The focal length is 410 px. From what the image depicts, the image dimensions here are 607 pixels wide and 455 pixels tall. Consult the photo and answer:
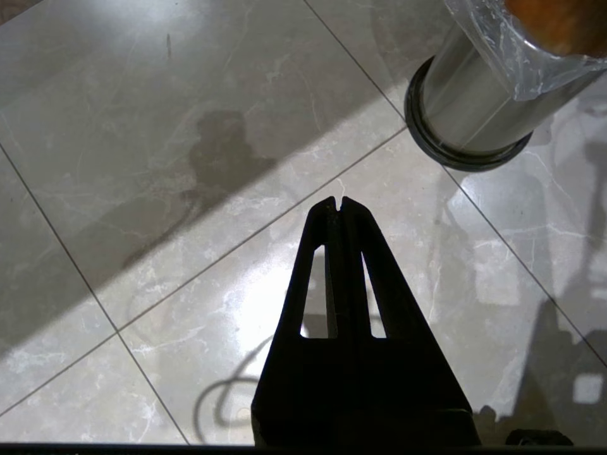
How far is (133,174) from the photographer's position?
0.70 metres

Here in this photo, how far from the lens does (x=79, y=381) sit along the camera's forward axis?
635 mm

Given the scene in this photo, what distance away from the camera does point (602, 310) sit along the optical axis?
66.0cm

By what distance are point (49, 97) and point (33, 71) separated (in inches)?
2.46

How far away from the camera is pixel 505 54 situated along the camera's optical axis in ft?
1.33

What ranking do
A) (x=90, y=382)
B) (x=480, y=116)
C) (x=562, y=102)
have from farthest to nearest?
(x=90, y=382) → (x=480, y=116) → (x=562, y=102)

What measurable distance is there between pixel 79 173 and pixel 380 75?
55.5cm

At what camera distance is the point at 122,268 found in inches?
26.38

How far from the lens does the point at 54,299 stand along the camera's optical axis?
0.66 meters

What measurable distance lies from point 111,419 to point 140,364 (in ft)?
0.30

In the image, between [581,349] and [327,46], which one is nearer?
[581,349]

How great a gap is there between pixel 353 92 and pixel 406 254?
0.30 meters

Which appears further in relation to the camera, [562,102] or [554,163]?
[554,163]

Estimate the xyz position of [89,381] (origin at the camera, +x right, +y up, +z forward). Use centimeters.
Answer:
(-33.4, -24.0, 63.5)

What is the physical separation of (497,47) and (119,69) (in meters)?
0.63

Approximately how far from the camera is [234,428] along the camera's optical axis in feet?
2.04

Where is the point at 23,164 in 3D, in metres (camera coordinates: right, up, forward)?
(-0.481, 0.108, 0.706)

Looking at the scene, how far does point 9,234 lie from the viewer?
681 millimetres

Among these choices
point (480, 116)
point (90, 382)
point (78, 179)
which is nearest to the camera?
point (480, 116)

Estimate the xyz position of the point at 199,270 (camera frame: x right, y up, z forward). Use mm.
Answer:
(-169, -69, 671)

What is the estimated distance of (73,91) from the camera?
0.73 meters

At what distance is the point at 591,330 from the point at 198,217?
0.66 metres
